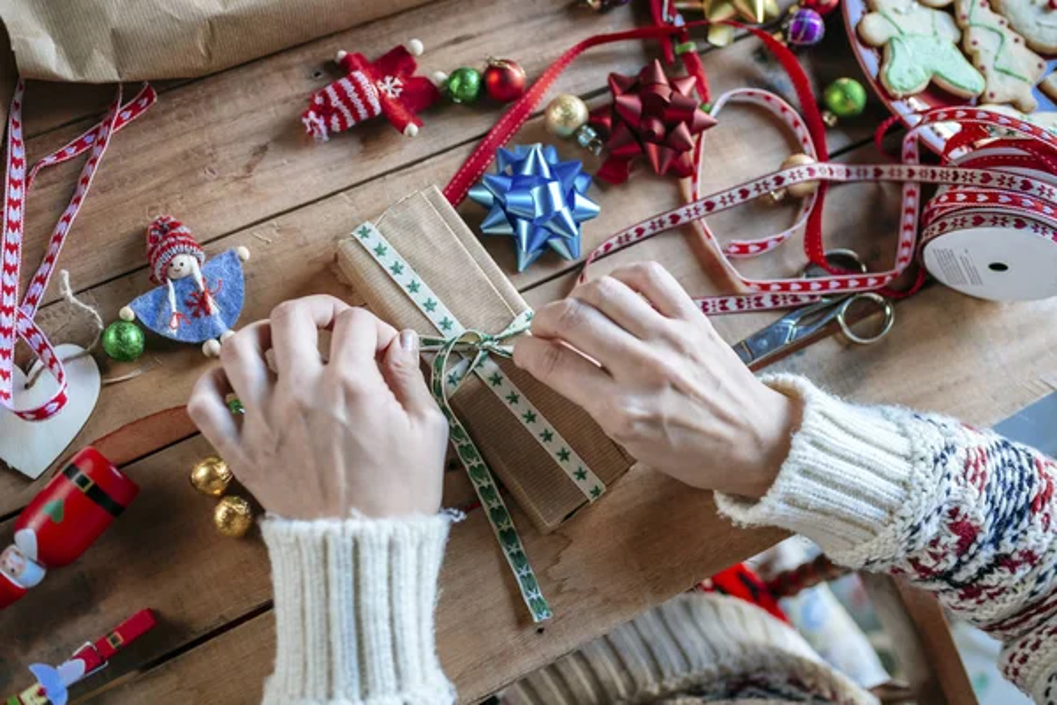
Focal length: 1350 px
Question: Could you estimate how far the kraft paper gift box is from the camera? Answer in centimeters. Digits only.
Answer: 76

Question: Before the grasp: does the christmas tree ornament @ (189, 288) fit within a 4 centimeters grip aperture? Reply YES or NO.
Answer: NO

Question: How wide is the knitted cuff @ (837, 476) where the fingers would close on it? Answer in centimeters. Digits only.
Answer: 10

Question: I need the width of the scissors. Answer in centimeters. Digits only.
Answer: 5

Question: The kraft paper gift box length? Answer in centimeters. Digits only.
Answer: 20

